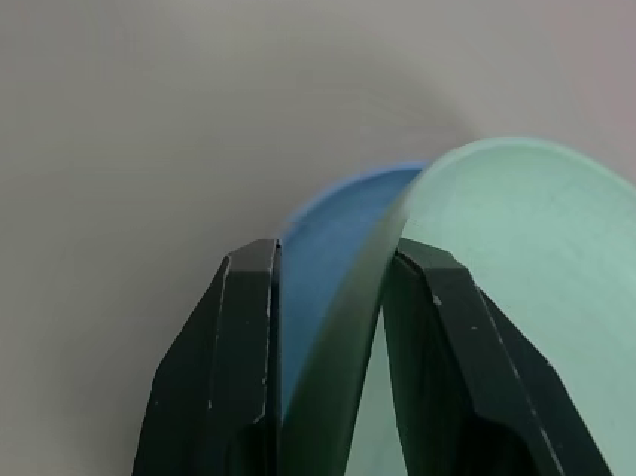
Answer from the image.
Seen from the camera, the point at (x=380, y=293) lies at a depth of 3.7 in.
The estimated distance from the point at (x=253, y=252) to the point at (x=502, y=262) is 4.1 in.
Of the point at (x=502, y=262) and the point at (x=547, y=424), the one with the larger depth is the point at (x=502, y=262).
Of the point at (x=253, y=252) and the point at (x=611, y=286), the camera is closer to the point at (x=253, y=252).
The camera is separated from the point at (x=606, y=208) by 7.2 in.
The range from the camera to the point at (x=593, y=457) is 2.6 in.
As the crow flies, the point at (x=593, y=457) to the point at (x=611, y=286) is 5.4 in.
